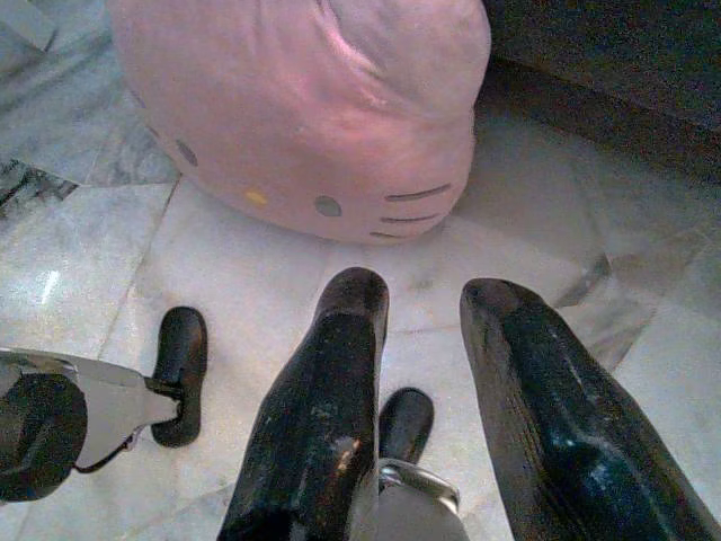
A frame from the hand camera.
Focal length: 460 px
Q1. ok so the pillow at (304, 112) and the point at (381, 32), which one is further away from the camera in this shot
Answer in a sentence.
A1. The pillow at (304, 112) is further away.

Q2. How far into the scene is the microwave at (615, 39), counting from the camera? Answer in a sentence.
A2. The camera can't see the microwave from here.

